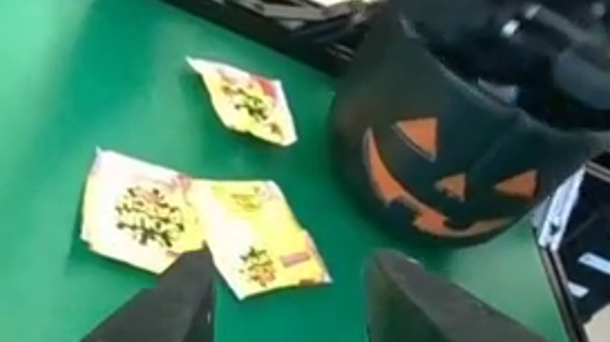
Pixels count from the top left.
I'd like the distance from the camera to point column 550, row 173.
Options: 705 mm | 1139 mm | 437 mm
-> 437 mm
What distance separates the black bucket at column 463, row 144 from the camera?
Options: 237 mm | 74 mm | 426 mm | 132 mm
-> 426 mm
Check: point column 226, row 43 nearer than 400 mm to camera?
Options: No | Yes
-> No
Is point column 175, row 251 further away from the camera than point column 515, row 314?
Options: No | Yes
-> No
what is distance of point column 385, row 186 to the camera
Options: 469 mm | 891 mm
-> 469 mm
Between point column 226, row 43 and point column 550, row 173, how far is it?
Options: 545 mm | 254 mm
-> 254 mm
